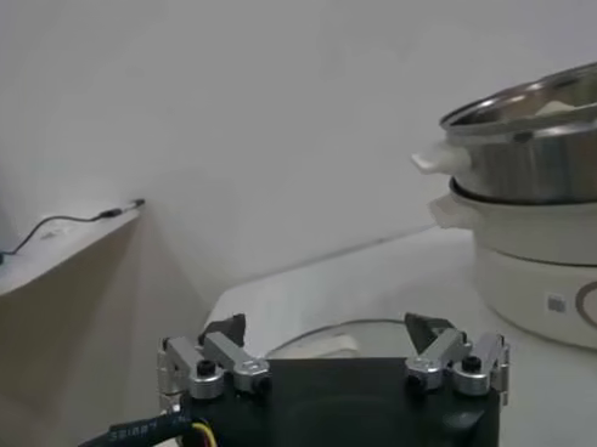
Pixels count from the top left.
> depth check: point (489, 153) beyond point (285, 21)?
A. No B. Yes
A
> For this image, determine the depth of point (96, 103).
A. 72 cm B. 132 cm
A
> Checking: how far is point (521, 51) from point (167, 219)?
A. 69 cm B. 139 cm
A
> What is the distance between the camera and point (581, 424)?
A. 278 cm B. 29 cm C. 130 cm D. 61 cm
B
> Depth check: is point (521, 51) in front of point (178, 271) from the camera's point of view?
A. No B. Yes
B
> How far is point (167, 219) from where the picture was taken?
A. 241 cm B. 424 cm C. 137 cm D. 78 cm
D
